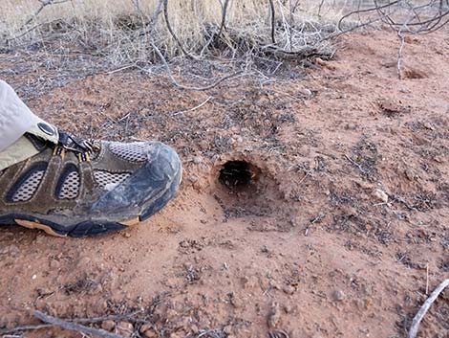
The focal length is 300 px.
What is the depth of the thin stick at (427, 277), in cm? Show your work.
Opposite edges: (427, 263), (427, 293)
Physical span ~ 3.3 cm
Span in pixels = 293 - 263 = 30 px
Depth = focal length * physical span / span in pixels = 300 * 3.3 / 30 = 33.0 cm
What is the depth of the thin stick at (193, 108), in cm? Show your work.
Opposite edges: (172, 115), (212, 96)
Physical span ~ 8.4 cm
Span in pixels = sqrt((212 - 172)**2 + (115 - 96)**2) = 44 px
Depth = focal length * physical span / span in pixels = 300 * 8.4 / 44 = 57.3 cm
